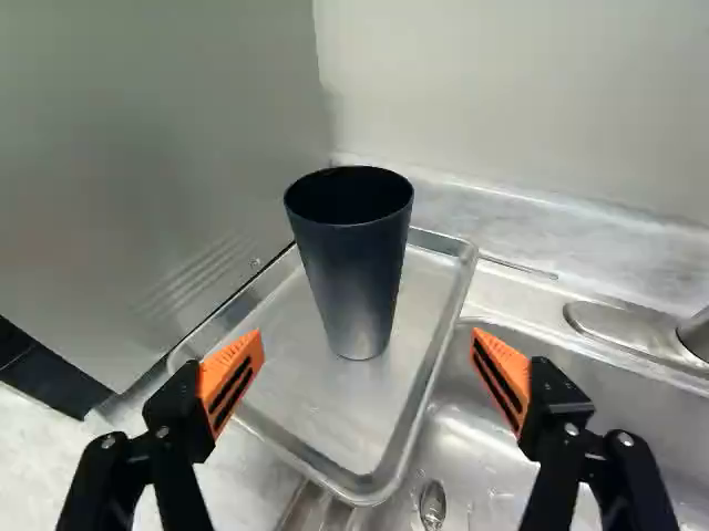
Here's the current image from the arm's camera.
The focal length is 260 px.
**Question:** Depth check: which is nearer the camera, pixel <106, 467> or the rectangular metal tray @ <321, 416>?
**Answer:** Pixel <106, 467>.

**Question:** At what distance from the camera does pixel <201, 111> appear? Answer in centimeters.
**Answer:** 19.8cm.

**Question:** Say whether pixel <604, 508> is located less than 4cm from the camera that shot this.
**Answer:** No.

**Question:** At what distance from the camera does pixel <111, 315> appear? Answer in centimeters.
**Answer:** 18.8cm.

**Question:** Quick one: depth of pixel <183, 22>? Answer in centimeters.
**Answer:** 16.6cm.

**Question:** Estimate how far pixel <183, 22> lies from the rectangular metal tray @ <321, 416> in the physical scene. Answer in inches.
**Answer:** 12.0in.

